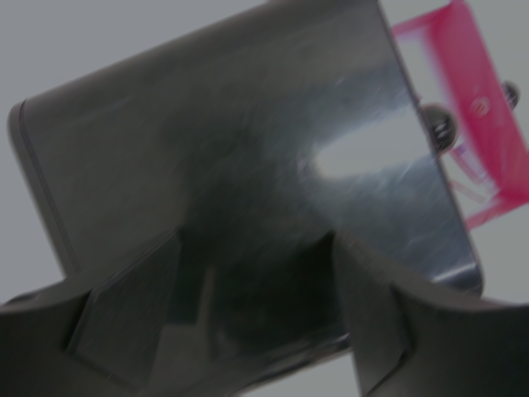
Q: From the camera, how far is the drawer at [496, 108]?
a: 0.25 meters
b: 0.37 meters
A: a: 0.25 meters
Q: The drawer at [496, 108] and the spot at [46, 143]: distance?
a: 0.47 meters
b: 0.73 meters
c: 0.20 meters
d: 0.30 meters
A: d: 0.30 meters
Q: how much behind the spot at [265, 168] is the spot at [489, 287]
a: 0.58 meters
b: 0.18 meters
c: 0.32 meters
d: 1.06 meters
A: b: 0.18 meters
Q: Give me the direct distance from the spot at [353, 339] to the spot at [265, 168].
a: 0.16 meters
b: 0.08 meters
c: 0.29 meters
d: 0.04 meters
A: b: 0.08 meters
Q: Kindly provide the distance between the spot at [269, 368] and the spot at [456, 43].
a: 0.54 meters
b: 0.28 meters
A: b: 0.28 meters
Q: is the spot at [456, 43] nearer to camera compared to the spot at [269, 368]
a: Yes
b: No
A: b: No
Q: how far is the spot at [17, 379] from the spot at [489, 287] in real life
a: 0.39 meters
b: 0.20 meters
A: a: 0.39 meters
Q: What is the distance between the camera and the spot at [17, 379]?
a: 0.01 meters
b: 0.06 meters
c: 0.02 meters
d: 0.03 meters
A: b: 0.06 meters
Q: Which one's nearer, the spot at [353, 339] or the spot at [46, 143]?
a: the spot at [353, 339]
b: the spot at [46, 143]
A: a: the spot at [353, 339]
